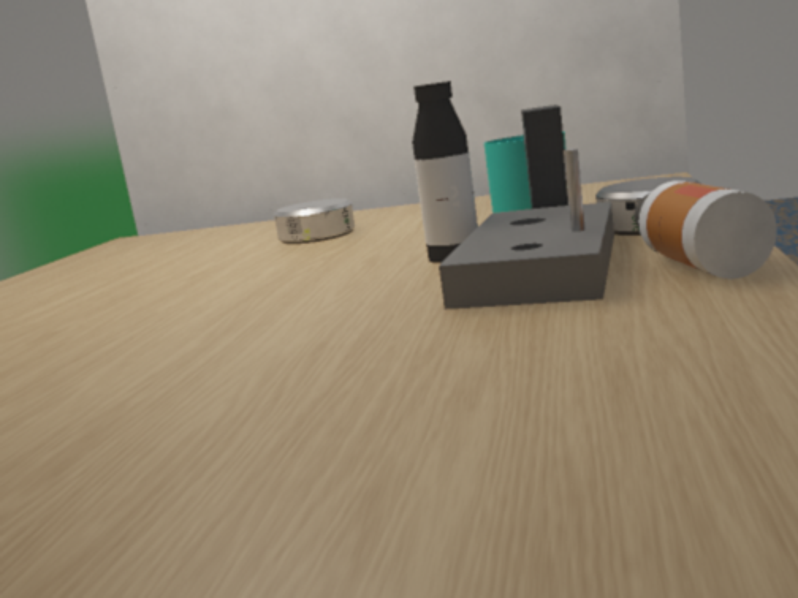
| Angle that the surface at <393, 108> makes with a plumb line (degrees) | 0 deg |
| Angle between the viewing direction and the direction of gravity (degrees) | 76 deg |
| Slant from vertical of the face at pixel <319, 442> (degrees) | 90 deg |
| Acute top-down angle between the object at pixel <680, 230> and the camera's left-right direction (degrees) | 83 deg |
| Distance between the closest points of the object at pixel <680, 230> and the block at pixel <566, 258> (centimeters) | 2 centimetres |
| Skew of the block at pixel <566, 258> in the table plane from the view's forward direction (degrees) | 19 deg |
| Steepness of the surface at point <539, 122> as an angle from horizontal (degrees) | 90 deg |
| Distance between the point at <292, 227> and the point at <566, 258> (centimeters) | 42 centimetres |
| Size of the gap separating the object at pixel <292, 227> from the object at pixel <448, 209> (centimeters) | 19 centimetres |
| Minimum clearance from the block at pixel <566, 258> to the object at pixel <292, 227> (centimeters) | 22 centimetres |
